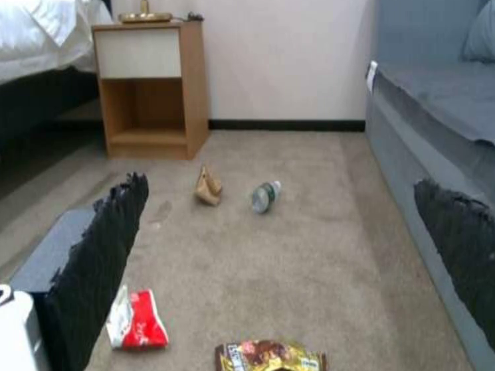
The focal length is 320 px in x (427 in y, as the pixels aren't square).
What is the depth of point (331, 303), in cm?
72.4
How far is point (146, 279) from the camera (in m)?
0.811
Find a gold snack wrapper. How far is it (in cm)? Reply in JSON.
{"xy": [247, 361], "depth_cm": 59.5}
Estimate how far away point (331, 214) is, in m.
1.038
